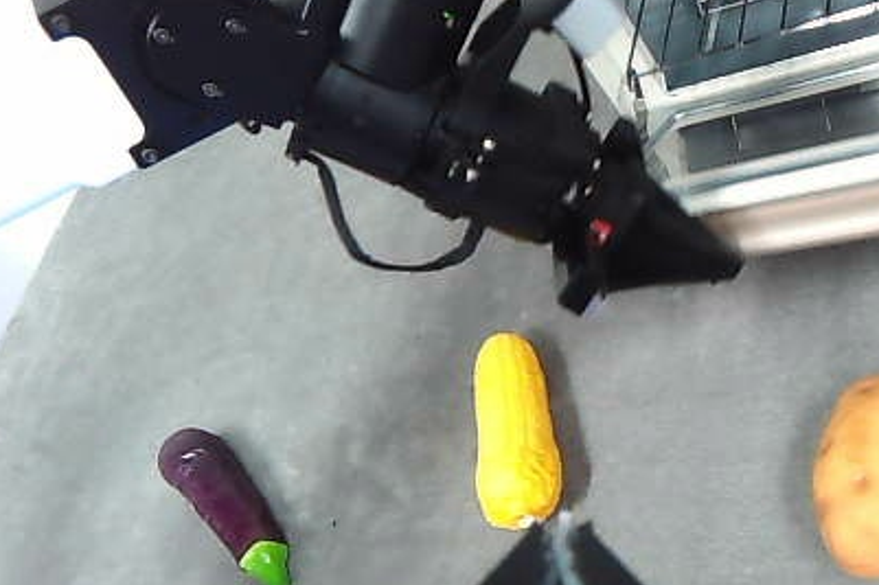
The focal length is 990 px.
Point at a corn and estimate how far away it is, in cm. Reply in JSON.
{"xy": [518, 456], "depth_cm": 51.6}
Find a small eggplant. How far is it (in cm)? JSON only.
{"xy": [196, 461], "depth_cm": 65.3}
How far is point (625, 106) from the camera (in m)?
0.585
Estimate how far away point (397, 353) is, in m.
0.665
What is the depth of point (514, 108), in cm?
39.3
